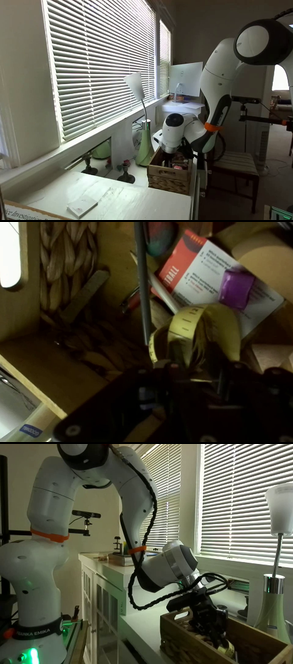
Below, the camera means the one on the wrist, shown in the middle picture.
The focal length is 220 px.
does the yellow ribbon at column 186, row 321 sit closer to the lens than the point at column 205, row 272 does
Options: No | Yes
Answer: Yes
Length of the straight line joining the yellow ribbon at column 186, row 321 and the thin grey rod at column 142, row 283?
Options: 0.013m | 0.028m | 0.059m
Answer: 0.059m
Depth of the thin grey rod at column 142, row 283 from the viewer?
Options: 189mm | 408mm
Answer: 189mm
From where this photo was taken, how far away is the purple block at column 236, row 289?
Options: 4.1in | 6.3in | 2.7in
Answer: 6.3in
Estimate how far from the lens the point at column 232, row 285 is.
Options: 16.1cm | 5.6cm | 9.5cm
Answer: 16.1cm
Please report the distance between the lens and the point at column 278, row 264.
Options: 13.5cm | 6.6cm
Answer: 13.5cm
